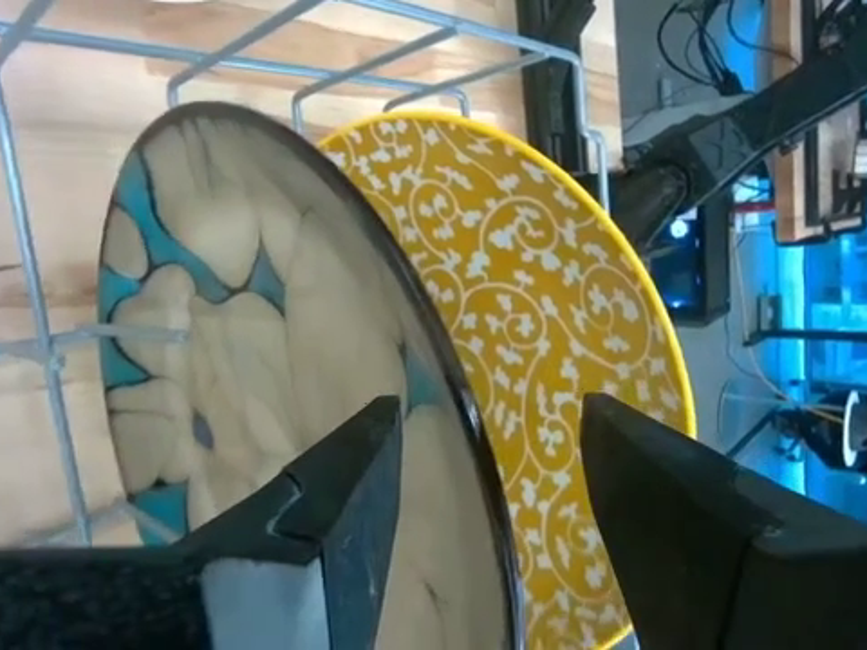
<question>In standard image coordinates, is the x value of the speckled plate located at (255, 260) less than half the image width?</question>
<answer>yes</answer>
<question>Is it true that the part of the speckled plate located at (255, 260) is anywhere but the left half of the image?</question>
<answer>no</answer>
